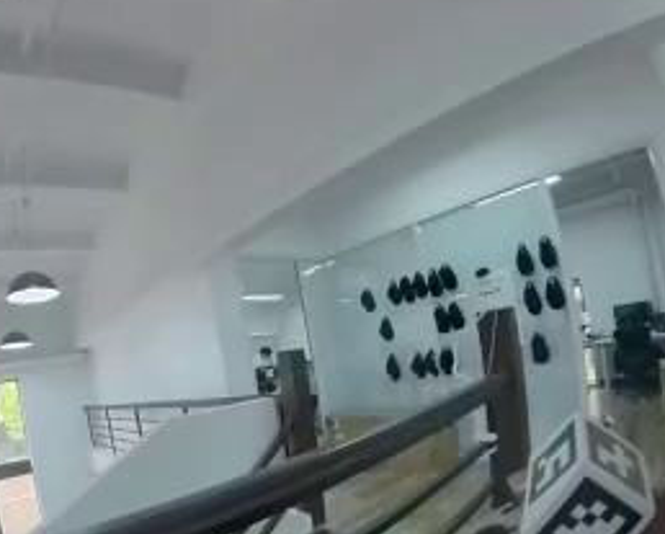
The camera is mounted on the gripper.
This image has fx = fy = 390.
please estimate depth for the surface at x=32, y=50
In m, please. Return JSON.
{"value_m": 2.21}
What's the distance between the surface at x=32, y=50 and the surface at x=150, y=246, in m? Return JSON.
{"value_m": 2.04}
distance from camera to the surface at x=230, y=316, in m? Return JSON.
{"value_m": 3.36}
